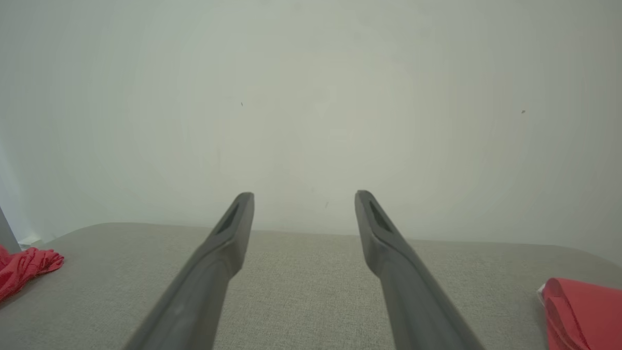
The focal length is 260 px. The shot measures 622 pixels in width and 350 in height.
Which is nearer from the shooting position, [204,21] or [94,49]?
[204,21]

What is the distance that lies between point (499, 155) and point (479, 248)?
0.204 metres

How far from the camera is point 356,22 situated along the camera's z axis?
1.629 feet

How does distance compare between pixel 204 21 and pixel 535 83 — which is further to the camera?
pixel 204 21

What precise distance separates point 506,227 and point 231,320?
0.557 meters

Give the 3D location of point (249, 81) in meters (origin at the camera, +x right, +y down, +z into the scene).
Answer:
(-0.136, -0.207, 0.577)

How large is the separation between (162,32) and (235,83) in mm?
217

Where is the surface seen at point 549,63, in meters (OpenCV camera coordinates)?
(0.412, -0.193, 0.430)

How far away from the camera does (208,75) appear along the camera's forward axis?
23.60 inches

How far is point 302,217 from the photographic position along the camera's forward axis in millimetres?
632

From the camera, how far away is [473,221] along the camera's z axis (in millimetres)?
528

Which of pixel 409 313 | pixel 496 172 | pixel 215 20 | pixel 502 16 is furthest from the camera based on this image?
pixel 215 20

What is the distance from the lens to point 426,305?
2.40 inches

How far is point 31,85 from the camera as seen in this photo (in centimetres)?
74.8

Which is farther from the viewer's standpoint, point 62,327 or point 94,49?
point 94,49

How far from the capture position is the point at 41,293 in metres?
0.342

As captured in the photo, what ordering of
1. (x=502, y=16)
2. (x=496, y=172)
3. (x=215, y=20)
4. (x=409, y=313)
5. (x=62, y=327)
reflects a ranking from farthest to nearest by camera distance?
1. (x=215, y=20)
2. (x=496, y=172)
3. (x=502, y=16)
4. (x=62, y=327)
5. (x=409, y=313)

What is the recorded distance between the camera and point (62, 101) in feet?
2.399

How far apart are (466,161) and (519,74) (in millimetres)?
172

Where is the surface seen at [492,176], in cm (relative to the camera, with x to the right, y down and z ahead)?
(36.2, 0.3, 49.8)

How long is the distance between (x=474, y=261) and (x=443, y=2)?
43.7 centimetres

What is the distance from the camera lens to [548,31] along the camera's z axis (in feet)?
1.377

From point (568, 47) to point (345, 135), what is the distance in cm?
40.9
